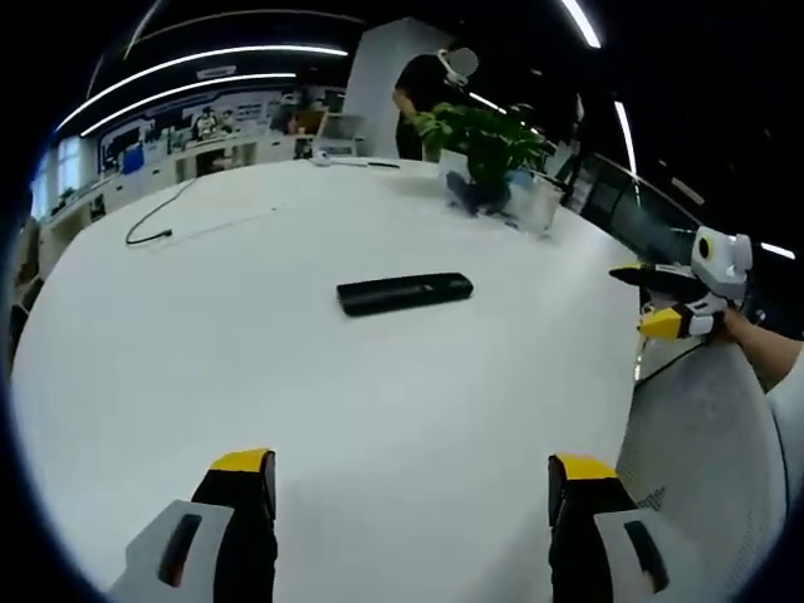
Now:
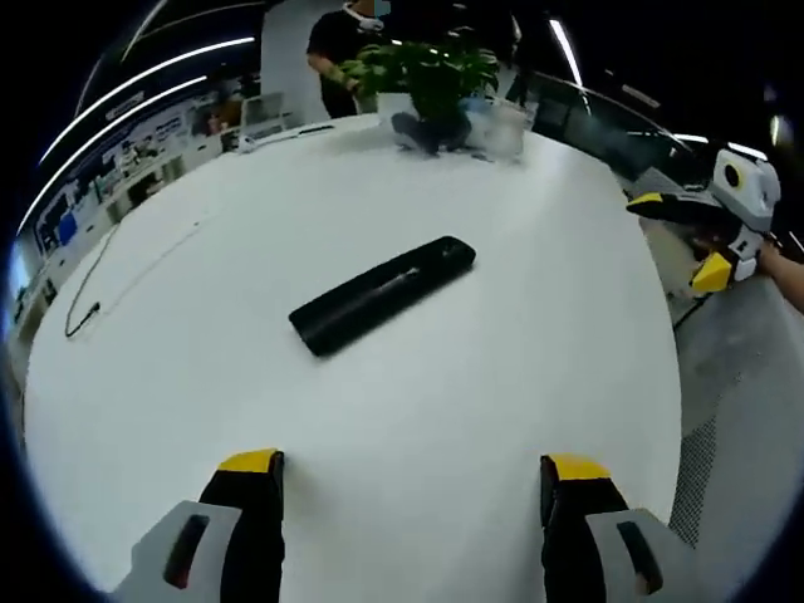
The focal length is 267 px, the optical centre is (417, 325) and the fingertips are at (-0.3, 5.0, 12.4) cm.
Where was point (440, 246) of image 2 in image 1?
[450, 278]
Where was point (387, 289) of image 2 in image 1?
[406, 291]
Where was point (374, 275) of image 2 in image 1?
[401, 281]
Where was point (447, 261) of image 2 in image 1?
[452, 288]
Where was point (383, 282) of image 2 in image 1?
[405, 286]
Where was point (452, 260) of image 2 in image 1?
[456, 289]
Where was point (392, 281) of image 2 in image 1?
[411, 289]
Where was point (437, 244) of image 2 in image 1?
[449, 276]
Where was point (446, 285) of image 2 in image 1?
[448, 303]
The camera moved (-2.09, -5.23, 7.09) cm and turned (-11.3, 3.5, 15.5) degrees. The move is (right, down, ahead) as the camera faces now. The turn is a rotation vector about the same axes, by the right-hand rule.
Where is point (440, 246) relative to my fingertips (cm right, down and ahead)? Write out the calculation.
In image 1: (450, 278)
Lens distortion: small
Corrected for the turn = (450, 278) rotated by (11.3, -3.5, -15.5) degrees = (413, 217)
Disparity in y = 217 - 246 = -29 px
Pixels from centre = 217 - 325 = -108 px
Depth = (focal length * move down - pixels from centre * move ahead) / disparity = (267 * (-5.23) - (-108) * 7.09) / (-29) = (-1396.41 - (-765.72)) / (-29) = -630.69 / (-29) = 21.7 cm
Right of the camera ≈ 2.0 cm
Down from the camera ≈ -6.5 cm
Offset = (right, down, depth) - fingertips = (2.0, -6.5, 21.7) - (-0.3, 5.0, 12.4) = (2.3, -11.5, 9.3) cm
If I closed now, would that point be between the fingertips? no
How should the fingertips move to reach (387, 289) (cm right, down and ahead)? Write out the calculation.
In image 1: (406, 291)
Lens distortion: small
Corrected for the turn = (406, 291) rotated by (11.3, -3.5, -15.5) degrees = (372, 242)
Disparity in y = 242 - 289 = -47 px
Pixels from centre = 242 - 325 = -83 px
Depth = (focal length * move down - pixels from centre * move ahead) / disparity = (267 * (-5.23) - (-83) * 7.09) / (-47) = (-1396.41 - (-588.47)) / (-47) = -807.94 / (-47) = 17.2 cm
Right of the camera = (x - centre x) * depth / focal length = (387 - 417) * 17.2 / 267 = -1.9 cm
Down from the camera = (y - centre y) * depth / focal length = (289 - 325) * 17.2 / 267 = -2.3 cm
Offset = (right, down, depth) - fingertips = (-1.9, -2.3, 17.2) - (-0.3, 5.0, 12.4) = (-1.6, -7.3, 4.8) cm
If I closed now, would that point be between the fingertips? no
